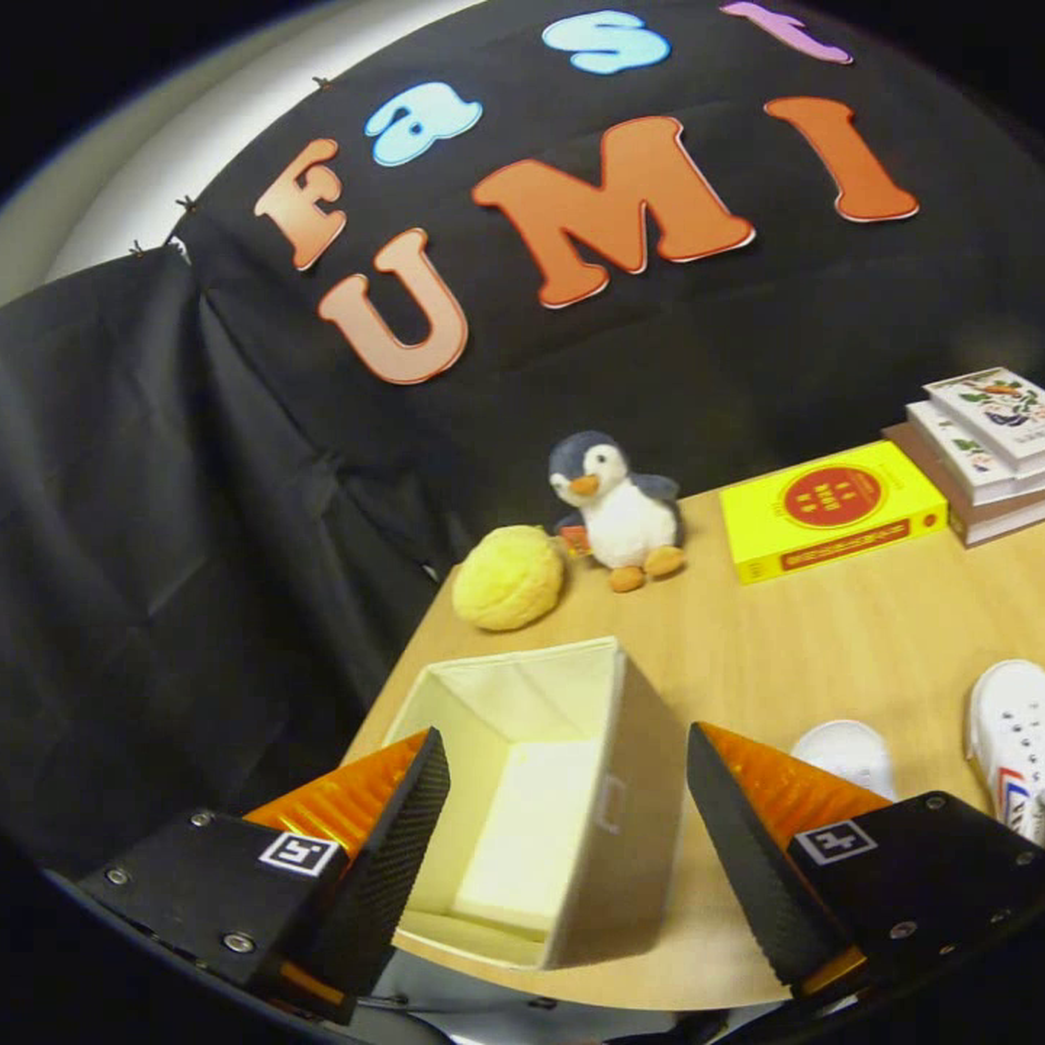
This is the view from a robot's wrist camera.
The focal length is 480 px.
Looking at this photo, is the penguin toy or the cream fabric storage box farther from where the picture was taken?
The penguin toy.

width check, the yellow round plush vs 210 millimeters: is it wider
No.

Which one is more distant from the lens: the wooden table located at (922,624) or the yellow book?
The yellow book.

